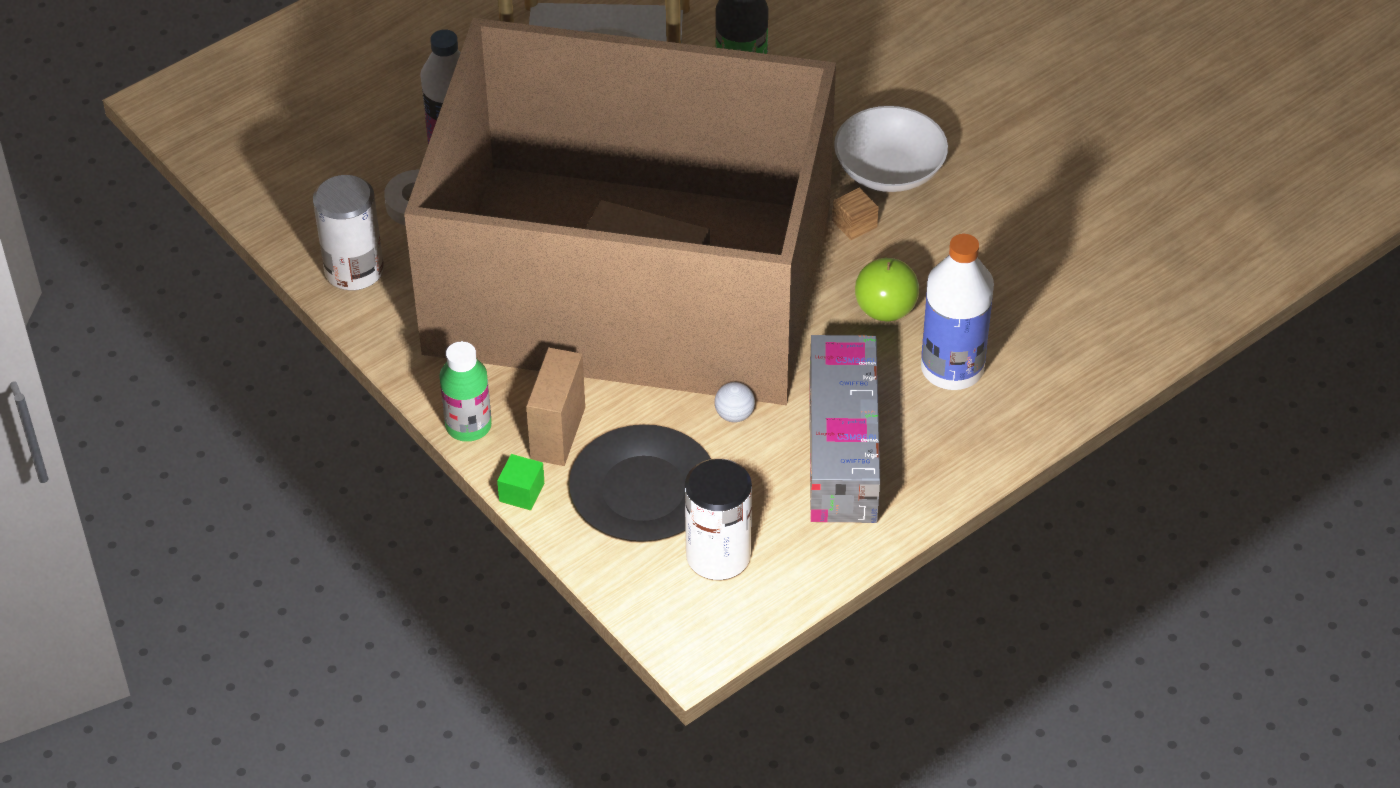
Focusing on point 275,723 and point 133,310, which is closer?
point 275,723

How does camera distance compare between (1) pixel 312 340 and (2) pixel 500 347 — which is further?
(1) pixel 312 340

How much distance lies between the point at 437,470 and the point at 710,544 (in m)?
1.063

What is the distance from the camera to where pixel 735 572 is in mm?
2829

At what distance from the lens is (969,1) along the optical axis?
3.393 m

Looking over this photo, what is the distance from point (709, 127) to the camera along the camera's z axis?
3.099 metres

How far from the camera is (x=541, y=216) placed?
3161 millimetres

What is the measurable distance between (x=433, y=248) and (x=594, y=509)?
317 millimetres

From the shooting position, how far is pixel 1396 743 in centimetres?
349.6

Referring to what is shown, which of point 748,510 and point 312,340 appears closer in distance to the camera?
point 748,510

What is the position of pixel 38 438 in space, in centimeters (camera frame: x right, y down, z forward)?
(-74.1, 5.0, 314.2)

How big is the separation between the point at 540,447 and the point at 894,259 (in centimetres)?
44.4

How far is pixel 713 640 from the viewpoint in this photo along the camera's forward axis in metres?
2.788

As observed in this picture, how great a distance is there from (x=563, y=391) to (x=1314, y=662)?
1206 millimetres

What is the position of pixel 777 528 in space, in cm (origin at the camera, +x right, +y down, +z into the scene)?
(8.0, 13.8, 287.8)

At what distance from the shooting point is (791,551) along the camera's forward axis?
9.380ft

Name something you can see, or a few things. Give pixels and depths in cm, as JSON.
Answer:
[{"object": "block", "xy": [521, 482], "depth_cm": 287.4}, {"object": "box", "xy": [556, 406], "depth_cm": 286.9}]

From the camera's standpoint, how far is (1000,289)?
3090 millimetres
